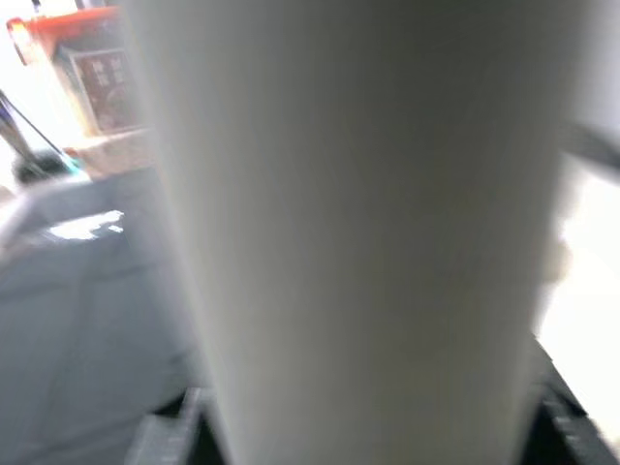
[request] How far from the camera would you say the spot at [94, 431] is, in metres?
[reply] 0.25 metres.
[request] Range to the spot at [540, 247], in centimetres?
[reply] 5 centimetres.
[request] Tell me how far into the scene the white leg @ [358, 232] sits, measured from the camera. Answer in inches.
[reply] 2 inches.
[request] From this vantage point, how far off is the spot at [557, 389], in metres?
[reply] 0.07 metres.
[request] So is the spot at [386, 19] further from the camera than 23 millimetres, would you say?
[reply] Yes.
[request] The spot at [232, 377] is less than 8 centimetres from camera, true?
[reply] Yes.
